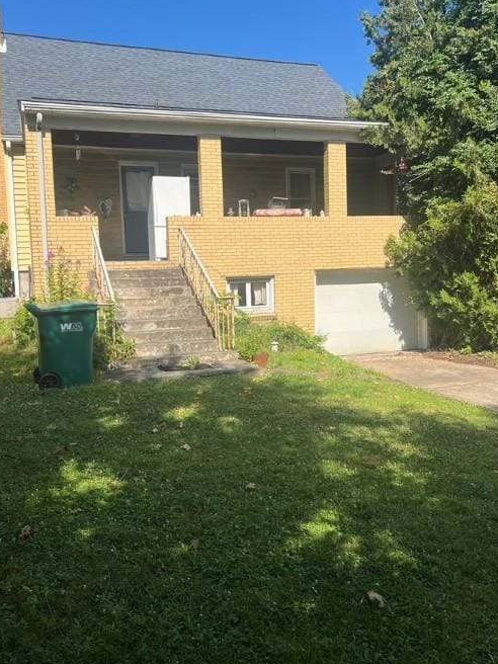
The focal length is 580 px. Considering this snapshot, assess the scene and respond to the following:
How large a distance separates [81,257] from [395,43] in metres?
11.4

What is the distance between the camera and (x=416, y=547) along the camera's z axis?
3322mm

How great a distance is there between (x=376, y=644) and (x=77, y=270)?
8.87 metres

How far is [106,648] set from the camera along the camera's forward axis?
7.92ft

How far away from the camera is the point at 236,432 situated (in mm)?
5203

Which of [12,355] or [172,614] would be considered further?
[12,355]

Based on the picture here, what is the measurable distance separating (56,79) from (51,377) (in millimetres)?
9412

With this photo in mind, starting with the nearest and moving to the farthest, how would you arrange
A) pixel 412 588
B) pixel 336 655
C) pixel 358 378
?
pixel 336 655 < pixel 412 588 < pixel 358 378

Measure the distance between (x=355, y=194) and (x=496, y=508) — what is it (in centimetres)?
1285

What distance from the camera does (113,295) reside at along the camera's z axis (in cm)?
860

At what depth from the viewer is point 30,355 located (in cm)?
869

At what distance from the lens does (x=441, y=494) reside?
4.11m

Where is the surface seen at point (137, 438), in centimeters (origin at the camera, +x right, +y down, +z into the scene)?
(-95, 90, 493)

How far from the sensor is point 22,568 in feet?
9.57

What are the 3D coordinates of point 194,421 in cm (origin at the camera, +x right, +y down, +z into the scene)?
(-51, 84, 549)

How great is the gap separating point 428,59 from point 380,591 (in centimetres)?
1208

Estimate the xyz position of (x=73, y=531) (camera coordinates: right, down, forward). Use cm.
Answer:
(-99, 113, 329)

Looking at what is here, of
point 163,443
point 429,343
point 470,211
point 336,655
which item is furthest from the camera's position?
point 429,343

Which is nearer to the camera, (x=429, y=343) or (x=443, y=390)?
(x=443, y=390)

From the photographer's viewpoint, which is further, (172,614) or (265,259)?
(265,259)

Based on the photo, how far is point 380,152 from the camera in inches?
583

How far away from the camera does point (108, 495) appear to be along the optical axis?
377 cm

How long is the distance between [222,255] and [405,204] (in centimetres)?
479
